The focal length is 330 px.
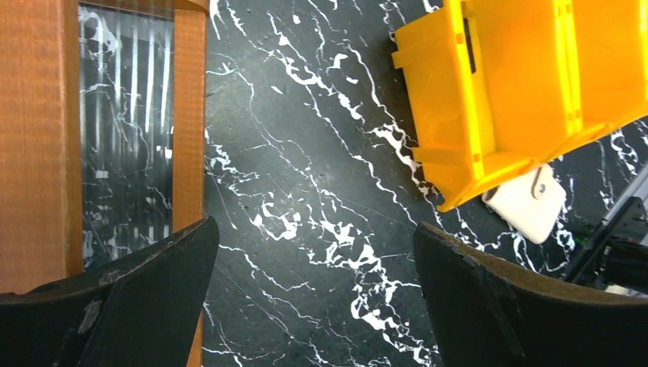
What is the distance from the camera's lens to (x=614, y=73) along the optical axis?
1.118 ft

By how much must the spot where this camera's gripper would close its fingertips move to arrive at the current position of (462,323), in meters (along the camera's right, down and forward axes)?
(0.045, 0.023, -0.052)

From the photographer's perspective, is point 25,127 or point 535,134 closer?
point 25,127

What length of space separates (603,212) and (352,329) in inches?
15.84

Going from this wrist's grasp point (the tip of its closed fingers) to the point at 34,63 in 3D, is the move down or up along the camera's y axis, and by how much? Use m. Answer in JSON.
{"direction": "up", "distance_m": 0.050}

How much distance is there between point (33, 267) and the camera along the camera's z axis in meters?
0.09

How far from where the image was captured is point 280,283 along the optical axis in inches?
11.38

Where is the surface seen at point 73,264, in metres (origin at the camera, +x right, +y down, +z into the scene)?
(-0.072, 0.023, 0.096)

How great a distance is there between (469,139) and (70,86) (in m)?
0.24

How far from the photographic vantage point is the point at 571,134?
0.952 ft

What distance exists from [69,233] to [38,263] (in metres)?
0.01

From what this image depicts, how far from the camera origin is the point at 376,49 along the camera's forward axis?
0.973ft

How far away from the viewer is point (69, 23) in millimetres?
89

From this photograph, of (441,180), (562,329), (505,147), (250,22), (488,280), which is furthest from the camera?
(505,147)

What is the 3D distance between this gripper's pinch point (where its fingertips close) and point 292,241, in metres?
0.14

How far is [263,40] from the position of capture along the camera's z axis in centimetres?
25.9

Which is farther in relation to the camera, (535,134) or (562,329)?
(535,134)

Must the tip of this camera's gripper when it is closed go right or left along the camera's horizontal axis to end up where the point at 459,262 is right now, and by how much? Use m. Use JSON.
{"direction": "right", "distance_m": 0.045}

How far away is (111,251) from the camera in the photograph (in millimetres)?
237

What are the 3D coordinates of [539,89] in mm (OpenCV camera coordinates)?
(201, -88, 296)

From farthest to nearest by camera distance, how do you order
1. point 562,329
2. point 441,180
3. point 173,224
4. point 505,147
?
point 505,147 → point 441,180 → point 173,224 → point 562,329

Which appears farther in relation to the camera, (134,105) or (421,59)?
(421,59)

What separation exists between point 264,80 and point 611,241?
0.51 metres

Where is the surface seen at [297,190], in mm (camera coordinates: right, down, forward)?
(-18, 3, 285)

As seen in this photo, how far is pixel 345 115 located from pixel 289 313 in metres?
0.18

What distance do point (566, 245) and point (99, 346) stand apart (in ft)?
1.73

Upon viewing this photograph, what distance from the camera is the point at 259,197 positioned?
0.27 metres
